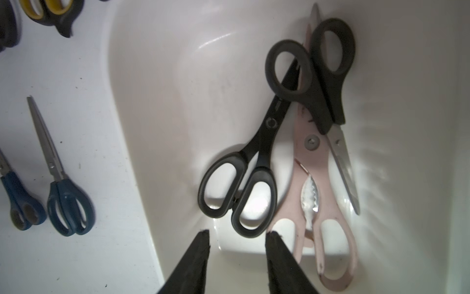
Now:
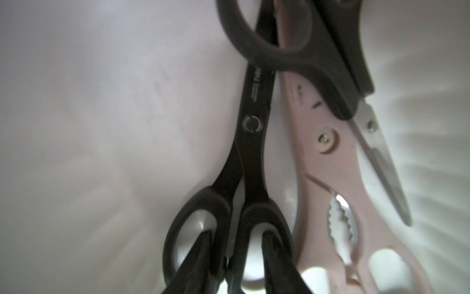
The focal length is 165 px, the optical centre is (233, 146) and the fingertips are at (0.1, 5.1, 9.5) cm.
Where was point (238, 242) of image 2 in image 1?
[245, 190]
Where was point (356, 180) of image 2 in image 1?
[324, 171]
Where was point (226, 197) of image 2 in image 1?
[245, 160]
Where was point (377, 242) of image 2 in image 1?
[329, 213]
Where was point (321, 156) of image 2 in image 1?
[306, 151]
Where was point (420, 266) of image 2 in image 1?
[353, 236]
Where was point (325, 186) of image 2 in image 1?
[305, 168]
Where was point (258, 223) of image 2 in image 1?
[259, 182]
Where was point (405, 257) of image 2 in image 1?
[344, 227]
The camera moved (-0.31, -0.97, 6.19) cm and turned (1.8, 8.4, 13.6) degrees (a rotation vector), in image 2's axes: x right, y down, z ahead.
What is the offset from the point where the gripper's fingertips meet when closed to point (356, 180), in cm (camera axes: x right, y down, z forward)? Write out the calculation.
Same point in image 1: (324, 171)
Lens distortion: small
Corrected for the turn = (324, 171) rotated by (-1.8, -8.4, -13.6) degrees = (299, 156)
Disparity in x = 299 − 356 = -57 px
Pixels from centre = 299 − 233 = 66 px
Depth = (focal length × move right − pixels from centre × move ahead) ÷ disparity = (165 × (-0.31) − 66 × 6.19) ÷ (-57) = (-51.15 − 408.54) ÷ (-57) = -459.69 ÷ (-57) = 8.1 cm
Right of the camera = (x − centre x) × depth ÷ focal length = (356 − 233) × 8.1 ÷ 165 = 6.0 cm
Down from the camera = (y − centre y) × depth ÷ focal length = (180 − 146) × 8.1 ÷ 165 = 1.7 cm
From the fingertips = (right, down, depth) − fingertips = (6.0, 1.7, 8.1) − (0.1, 5.1, 9.5) = (5.9, -3.4, -1.4) cm
Would the fingertips close on that exact spot? no
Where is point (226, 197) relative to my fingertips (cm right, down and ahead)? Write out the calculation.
Same point in image 1: (245, 160)
Lens distortion: small
Corrected for the turn = (245, 160) rotated by (-1.8, -8.4, -13.6) degrees = (225, 165)
Disparity in y = 165 − 197 = -32 px
Pixels from centre = 165 − 146 = 19 px
Depth = (focal length × move down − pixels from centre × move ahead) ÷ disparity = (165 × (-0.97) − 19 × 6.19) ÷ (-32) = (-160.05 − 117.61) ÷ (-32) = -277.66 ÷ (-32) = 8.7 cm
Right of the camera ≈ -0.4 cm
Down from the camera ≈ 2.5 cm
From the fingertips = (right, down, depth) − fingertips = (-0.4, 2.5, 8.7) − (0.1, 5.1, 9.5) = (-0.5, -2.6, -0.8) cm
Would the fingertips close on that exact spot? no
